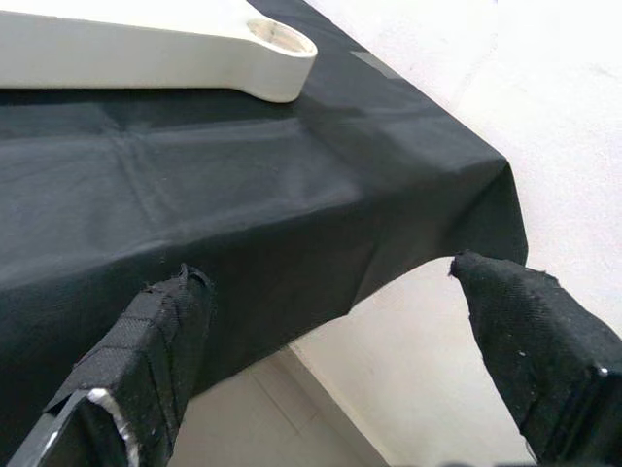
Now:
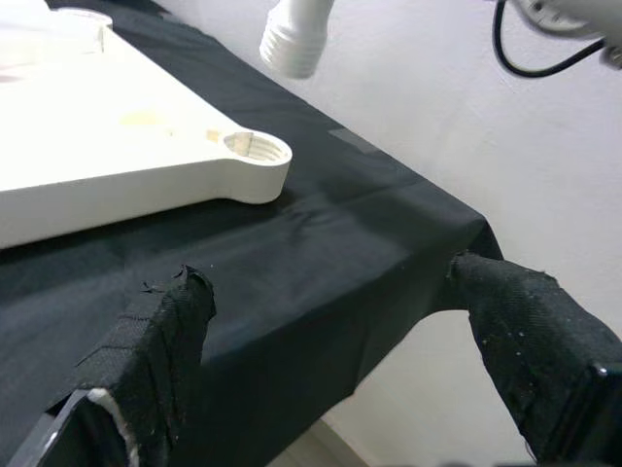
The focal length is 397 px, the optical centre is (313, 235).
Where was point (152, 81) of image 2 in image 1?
out of view
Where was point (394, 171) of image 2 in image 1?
[415, 102]
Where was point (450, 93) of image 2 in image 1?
[485, 29]
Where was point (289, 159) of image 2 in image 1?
[313, 54]
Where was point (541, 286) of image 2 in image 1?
on the gripper
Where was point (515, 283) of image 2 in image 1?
on the gripper
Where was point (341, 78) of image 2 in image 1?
[370, 2]
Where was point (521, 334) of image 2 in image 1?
on the gripper
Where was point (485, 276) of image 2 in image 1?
on the gripper
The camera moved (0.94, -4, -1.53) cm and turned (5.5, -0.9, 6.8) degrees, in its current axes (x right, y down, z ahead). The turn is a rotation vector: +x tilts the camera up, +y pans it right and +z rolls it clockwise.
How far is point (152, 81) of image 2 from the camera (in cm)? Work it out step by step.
Match in image 1: out of view, so can't triangulate
Depth ≈ 37.2 cm
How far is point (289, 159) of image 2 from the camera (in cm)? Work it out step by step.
Match in image 1: (313, 54)
Lens distortion: small
Corrected for the turn = (313, 54) rotated by (-5.5, 0.9, -6.8) degrees = (301, 99)
Disparity in y = 99 - 159 = -60 px
Pixels from centre = 99 - 235 = -136 px
Depth = (focal length · move down - pixels from centre · move ahead) / disparity = (397 · (-4) - (-136) · (-1.53)) / (-60) = (-1588 - 208.08) / (-60) = -1796.08 / (-60) = 29.9 cm
